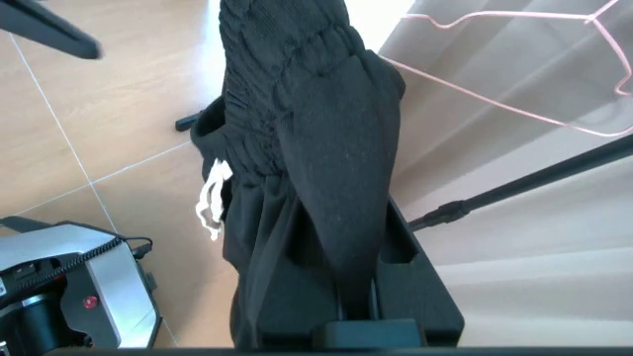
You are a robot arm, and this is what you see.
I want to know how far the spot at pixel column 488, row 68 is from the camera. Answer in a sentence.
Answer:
Looking through the camera, the spot at pixel column 488, row 68 is about 63.0 centimetres away.
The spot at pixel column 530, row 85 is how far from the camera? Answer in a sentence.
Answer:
The camera is separated from the spot at pixel column 530, row 85 by 61.5 centimetres.
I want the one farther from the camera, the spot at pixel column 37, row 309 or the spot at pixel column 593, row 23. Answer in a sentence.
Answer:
Of the pair the spot at pixel column 37, row 309 and the spot at pixel column 593, row 23, the one farther out is the spot at pixel column 37, row 309.
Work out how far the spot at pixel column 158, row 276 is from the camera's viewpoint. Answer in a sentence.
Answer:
Seen from the camera, the spot at pixel column 158, row 276 lies at a depth of 105.1 centimetres.
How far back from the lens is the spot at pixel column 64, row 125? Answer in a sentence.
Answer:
The distance between the lens and the spot at pixel column 64, row 125 is 112.5 centimetres.
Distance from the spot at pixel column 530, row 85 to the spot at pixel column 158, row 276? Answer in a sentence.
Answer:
A string stretched from the spot at pixel column 158, row 276 to the spot at pixel column 530, row 85 would measure 115.6 centimetres.
